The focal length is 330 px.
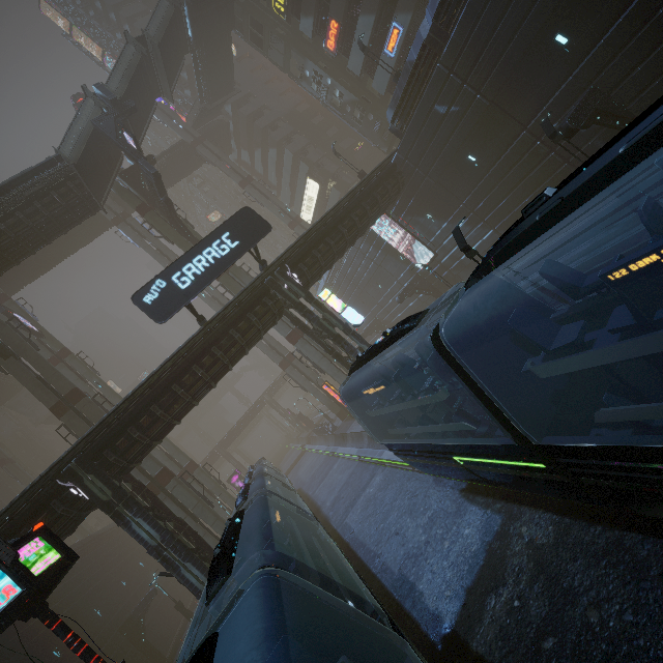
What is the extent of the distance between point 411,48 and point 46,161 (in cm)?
2533

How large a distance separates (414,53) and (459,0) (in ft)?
10.6

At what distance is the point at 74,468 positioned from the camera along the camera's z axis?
50.0 ft

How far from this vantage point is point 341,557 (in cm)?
1041

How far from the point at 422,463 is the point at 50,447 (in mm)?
92623

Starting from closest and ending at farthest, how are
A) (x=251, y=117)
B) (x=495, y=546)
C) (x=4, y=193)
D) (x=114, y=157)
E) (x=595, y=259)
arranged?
(x=495, y=546) < (x=595, y=259) < (x=4, y=193) < (x=114, y=157) < (x=251, y=117)

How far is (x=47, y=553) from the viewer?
9.05 m

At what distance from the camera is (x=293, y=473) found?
50.3m

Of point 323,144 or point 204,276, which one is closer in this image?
point 204,276

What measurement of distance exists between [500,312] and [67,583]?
133 feet

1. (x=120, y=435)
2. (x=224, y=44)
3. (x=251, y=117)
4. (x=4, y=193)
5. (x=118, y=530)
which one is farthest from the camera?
(x=251, y=117)

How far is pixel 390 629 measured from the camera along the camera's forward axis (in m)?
5.95

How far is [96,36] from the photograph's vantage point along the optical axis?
53969mm

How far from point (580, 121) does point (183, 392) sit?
21.7 m

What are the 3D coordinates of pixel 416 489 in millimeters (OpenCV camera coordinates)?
(4032, 7454, 15641)

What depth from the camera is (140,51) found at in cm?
2862

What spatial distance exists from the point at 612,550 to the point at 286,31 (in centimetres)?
4826

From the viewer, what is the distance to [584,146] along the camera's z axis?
16.8 metres

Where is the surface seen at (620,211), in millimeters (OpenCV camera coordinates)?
(13694, -5679, 15734)

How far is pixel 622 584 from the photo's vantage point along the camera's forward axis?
252 inches

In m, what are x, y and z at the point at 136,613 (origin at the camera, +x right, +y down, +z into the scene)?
(-16.99, 24.56, 28.84)

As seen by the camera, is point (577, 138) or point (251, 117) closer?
point (577, 138)

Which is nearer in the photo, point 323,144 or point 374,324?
point 374,324
